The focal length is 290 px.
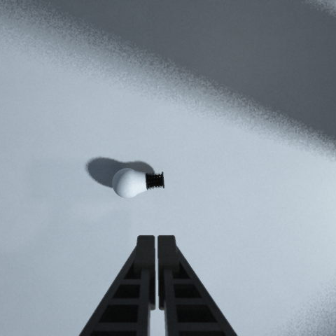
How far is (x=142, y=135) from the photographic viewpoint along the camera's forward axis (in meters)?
0.200

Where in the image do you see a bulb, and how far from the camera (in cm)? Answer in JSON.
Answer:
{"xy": [135, 182], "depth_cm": 18.7}

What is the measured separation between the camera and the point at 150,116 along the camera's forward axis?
198 mm

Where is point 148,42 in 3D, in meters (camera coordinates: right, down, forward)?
(-0.013, -0.082, 0.189)

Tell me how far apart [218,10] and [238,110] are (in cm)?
6.4

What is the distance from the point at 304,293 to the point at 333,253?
0.122 ft

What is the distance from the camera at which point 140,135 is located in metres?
0.200

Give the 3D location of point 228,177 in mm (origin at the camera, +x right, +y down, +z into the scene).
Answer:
(42, 6, 207)

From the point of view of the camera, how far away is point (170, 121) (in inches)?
7.83

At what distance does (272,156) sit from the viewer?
20.5cm

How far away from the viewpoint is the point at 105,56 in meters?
0.190

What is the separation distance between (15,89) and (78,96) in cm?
4.4

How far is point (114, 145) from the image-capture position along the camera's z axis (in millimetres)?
201

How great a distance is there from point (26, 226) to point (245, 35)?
0.665 feet

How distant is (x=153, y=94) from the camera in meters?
0.195
